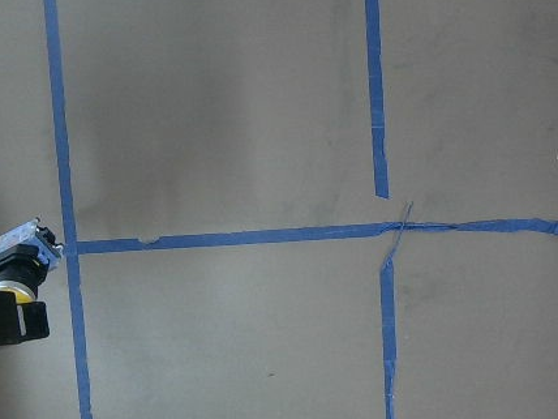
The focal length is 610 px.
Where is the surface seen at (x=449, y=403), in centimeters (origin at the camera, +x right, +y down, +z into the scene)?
(13.0, 14.9, 46.1)

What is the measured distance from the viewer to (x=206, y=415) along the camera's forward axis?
0.474 metres

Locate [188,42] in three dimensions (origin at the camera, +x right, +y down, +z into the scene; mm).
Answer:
(-68, -125, 455)

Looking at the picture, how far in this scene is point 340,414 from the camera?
1.533 ft

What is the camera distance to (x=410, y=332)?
46.0cm

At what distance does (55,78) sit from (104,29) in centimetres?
5.4

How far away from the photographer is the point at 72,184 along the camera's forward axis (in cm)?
46.8

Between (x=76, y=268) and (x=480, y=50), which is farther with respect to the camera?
(x=76, y=268)

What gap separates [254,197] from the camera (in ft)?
1.509

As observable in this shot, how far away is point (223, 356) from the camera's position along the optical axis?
0.470 metres

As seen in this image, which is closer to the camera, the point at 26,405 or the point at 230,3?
the point at 230,3

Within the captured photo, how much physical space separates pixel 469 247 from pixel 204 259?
20.1 centimetres

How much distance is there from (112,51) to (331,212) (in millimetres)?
205

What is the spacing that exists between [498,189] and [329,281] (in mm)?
142

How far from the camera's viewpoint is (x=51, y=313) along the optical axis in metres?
0.476

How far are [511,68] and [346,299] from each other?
8.16 inches

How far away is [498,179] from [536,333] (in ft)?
0.391

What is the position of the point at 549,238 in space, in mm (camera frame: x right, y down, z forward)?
(199, 21, 448)

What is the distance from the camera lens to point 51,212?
470 millimetres

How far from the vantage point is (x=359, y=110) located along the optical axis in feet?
1.479
